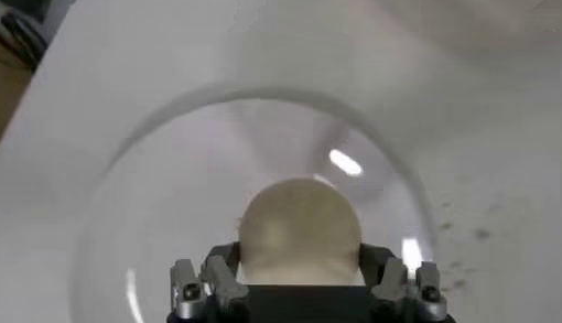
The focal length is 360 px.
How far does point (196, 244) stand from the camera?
1.078 feet

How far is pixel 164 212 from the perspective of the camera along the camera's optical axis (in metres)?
0.322

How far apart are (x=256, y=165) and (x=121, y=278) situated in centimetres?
15.6

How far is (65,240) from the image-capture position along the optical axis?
317mm

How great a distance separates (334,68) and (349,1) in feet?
0.222

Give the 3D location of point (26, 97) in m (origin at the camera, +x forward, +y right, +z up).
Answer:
(0.315, -0.223, 0.056)

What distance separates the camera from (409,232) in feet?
1.120

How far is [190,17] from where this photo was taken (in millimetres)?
333

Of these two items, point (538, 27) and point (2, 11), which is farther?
point (2, 11)

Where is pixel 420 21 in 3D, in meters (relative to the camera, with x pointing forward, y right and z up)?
(0.359, 0.139, 0.139)

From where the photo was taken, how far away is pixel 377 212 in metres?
0.342

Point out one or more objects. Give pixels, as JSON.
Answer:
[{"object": "bun", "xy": [296, 232]}]

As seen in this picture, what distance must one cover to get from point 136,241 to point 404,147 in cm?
26.9

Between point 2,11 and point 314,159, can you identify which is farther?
point 2,11

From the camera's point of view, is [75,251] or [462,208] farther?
[462,208]

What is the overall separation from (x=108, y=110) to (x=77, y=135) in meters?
0.034

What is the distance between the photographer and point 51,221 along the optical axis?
0.317 m

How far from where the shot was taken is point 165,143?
31.0 cm
